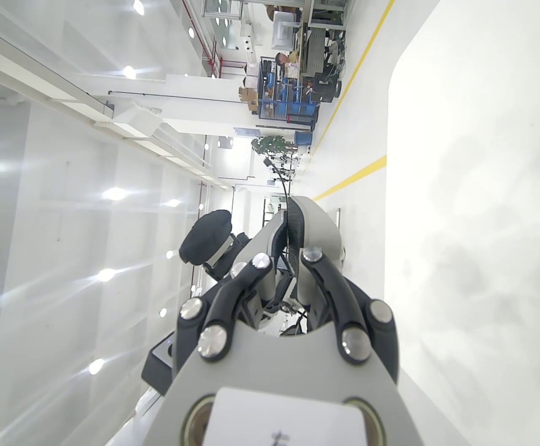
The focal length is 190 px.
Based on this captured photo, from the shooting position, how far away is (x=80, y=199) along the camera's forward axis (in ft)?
11.61

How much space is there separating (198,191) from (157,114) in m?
3.15

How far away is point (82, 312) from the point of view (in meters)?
3.53

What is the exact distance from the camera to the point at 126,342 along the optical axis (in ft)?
14.40

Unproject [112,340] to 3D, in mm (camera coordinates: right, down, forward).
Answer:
(-3762, 2843, 4062)

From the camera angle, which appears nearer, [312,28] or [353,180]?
[353,180]

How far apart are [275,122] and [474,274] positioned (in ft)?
16.63

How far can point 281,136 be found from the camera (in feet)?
17.43

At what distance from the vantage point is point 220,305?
0.07m

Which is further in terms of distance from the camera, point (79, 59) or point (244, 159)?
point (244, 159)

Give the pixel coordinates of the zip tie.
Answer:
(283, 186)

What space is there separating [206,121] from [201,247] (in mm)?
5150

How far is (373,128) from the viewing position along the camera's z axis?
6.262ft

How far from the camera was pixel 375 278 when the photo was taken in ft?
5.63

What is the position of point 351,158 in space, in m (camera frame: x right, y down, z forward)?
(0.865, -0.668, 2.481)

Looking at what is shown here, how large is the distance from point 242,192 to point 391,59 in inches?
248.88

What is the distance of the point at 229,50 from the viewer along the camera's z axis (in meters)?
6.48

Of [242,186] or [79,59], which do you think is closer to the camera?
[79,59]
